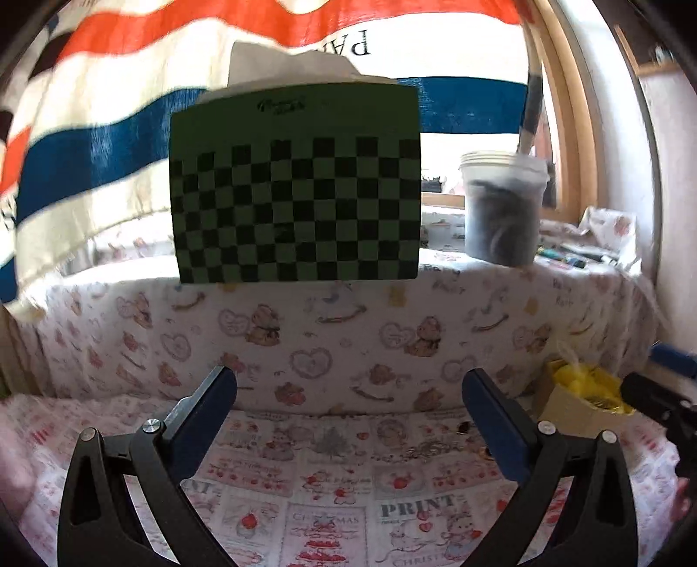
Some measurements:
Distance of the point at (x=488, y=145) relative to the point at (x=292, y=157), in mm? 211 mm
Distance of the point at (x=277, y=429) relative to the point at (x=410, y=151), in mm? 244 mm
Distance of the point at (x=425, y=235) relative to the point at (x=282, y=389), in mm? 224 mm
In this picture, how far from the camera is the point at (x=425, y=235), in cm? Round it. 29 cm
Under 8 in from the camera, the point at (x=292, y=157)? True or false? true
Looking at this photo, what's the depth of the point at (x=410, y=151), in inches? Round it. 6 in
